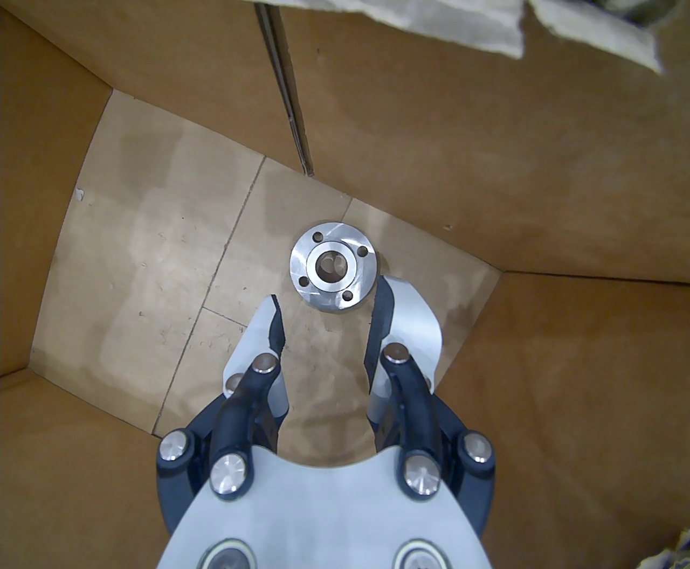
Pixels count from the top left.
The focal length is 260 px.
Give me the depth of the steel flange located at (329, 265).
Maybe 172 mm.
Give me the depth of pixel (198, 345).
Maybe 187 mm.
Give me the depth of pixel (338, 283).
Maybe 168 mm.
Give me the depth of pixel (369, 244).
Maybe 171 mm.
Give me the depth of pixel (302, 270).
Maybe 169 mm.
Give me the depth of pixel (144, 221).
Maybe 177 mm.
